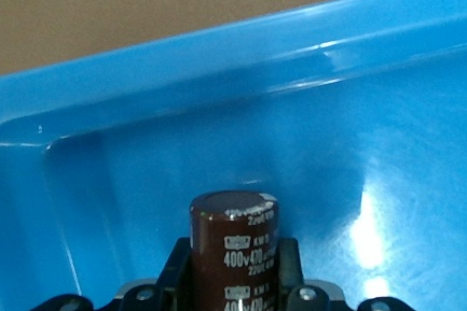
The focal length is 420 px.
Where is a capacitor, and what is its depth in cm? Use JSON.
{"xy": [233, 272], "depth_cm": 12.9}
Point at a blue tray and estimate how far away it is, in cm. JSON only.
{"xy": [129, 89], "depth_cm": 12.7}
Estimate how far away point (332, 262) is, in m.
0.162
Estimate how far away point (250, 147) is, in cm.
15.7
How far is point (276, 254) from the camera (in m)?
0.140
